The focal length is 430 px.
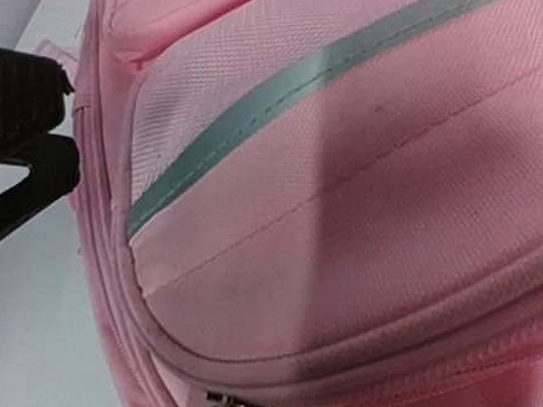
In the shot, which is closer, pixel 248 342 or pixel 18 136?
pixel 18 136

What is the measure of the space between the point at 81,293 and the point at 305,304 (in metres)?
0.230

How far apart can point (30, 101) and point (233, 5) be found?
0.114 meters

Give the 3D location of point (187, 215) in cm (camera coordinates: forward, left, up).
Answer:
(13.4, 2.7, -0.4)

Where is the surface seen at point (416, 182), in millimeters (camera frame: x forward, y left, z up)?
(111, -39, 6)

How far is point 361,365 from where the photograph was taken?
3.83 inches

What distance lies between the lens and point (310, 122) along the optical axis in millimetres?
128

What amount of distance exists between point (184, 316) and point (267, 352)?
2.9cm

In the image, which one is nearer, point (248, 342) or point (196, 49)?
point (248, 342)

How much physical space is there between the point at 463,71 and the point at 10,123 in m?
0.119

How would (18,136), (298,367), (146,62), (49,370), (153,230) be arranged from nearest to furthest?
1. (18,136)
2. (298,367)
3. (153,230)
4. (146,62)
5. (49,370)

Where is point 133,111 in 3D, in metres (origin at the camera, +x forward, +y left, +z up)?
(0.157, 0.053, 0.036)

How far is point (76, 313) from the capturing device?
27.9cm

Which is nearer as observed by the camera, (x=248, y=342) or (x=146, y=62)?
(x=248, y=342)

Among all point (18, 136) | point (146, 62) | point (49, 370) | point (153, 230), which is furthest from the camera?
point (49, 370)

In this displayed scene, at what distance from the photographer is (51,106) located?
3.22 inches

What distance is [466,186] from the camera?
105 millimetres

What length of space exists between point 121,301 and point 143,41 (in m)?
0.116

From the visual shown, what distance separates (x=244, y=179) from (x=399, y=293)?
2.26 inches

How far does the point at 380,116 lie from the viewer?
0.121 meters

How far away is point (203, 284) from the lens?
0.125 meters

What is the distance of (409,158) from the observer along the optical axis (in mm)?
115

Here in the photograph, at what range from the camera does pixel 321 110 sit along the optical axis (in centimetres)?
12.8
